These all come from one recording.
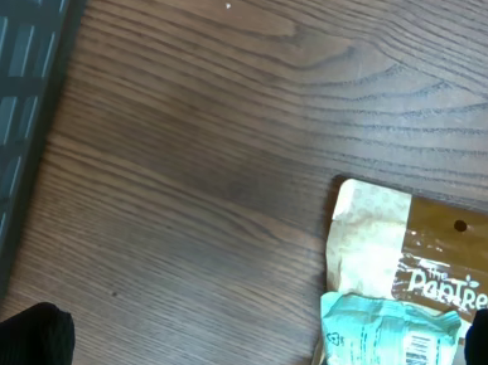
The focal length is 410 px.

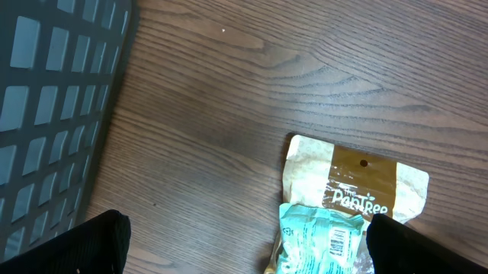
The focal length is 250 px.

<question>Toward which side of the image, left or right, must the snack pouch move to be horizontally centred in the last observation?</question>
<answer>Left.</answer>
